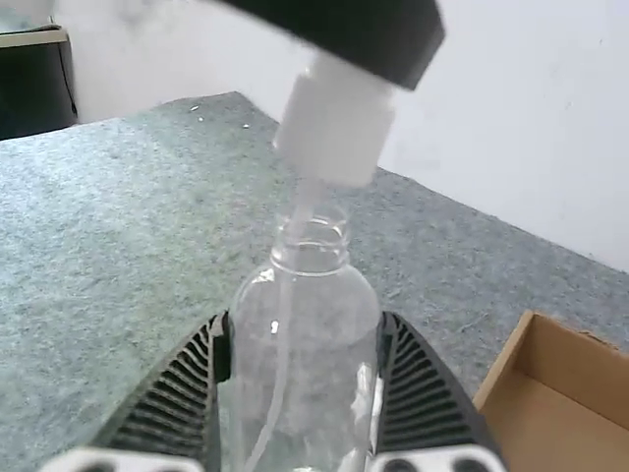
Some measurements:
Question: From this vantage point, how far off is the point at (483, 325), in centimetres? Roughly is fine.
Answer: 39 cm

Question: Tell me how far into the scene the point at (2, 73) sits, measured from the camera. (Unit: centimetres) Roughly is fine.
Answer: 112 cm

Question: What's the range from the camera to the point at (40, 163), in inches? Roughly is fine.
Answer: 19 in

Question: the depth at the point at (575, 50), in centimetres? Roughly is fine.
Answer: 45 cm

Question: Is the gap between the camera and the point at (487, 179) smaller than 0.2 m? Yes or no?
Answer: no

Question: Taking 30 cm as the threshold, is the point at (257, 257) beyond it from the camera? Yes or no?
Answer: yes

